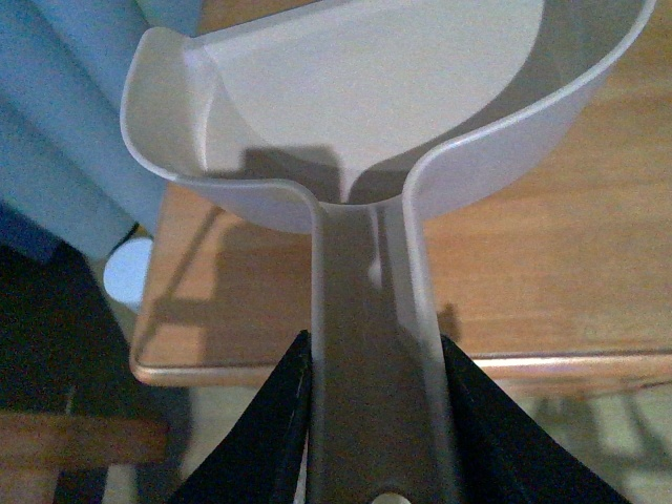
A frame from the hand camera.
What is the distance between the camera and the pan seen at 368,95?
(A) 0.203 m (B) 0.327 m
A
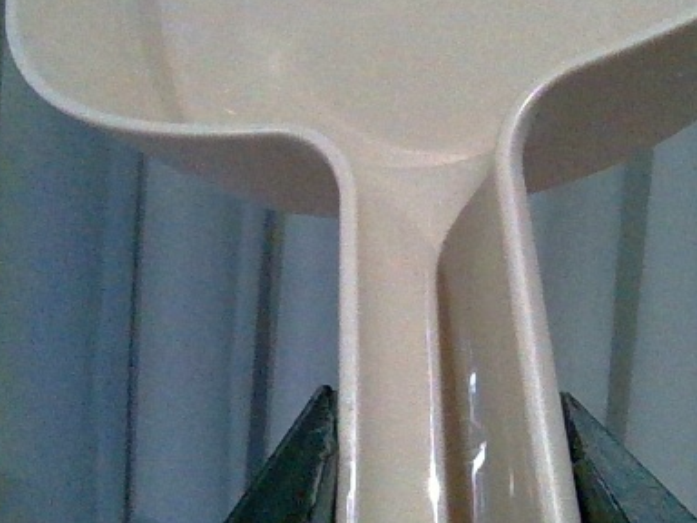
What is the distance between the camera and the pale pink dustpan seen at 451,15?
(A) 0.196 m (B) 0.092 m (C) 0.134 m (D) 0.063 m
A
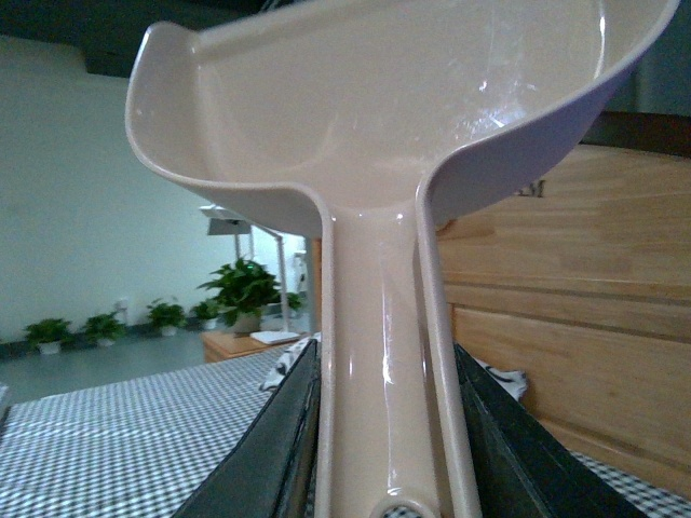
What is the distance between the camera and the pale pink dustpan seen at 378,97?
(A) 0.431 m (B) 0.099 m (C) 0.206 m (D) 0.047 m
C
